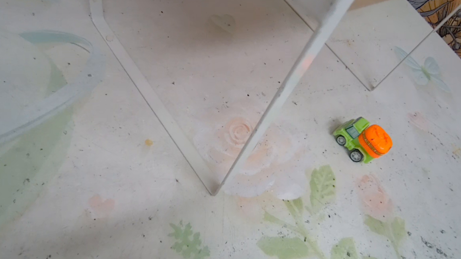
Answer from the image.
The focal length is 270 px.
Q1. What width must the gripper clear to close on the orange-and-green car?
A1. 4.6cm.

